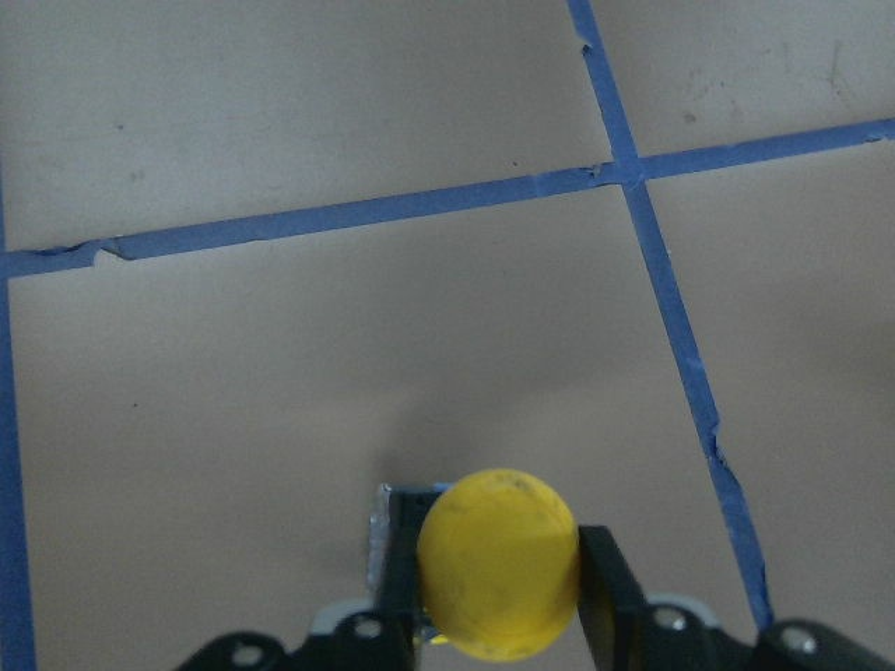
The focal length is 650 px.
Which way in the onboard image, up or down, gets the tool pointing at the yellow cap at pixel x=498, y=562?
up
Could you estimate how far the yellow cap at pixel x=498, y=562 is from the camera?
14.0 centimetres
